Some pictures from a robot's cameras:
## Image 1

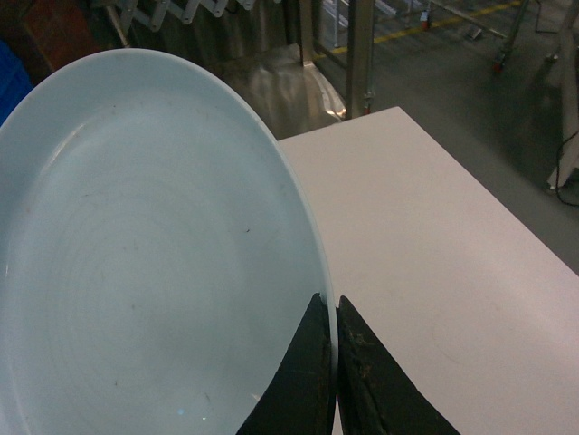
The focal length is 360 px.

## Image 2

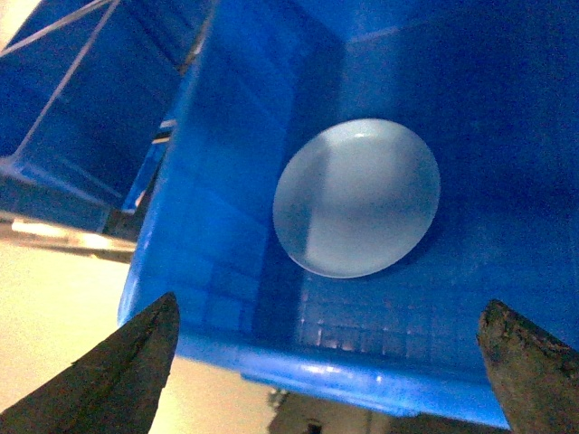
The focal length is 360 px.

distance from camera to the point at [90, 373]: 68 mm
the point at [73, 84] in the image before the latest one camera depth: 130 mm
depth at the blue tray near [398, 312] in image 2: 335 mm
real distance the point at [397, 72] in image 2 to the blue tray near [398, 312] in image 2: 283 mm
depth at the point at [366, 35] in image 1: 857 mm
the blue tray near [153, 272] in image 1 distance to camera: 131 mm
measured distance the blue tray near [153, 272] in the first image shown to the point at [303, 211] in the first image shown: 70 mm
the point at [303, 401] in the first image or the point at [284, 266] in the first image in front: the point at [303, 401] in the first image
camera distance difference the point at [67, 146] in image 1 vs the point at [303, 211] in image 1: 56 mm
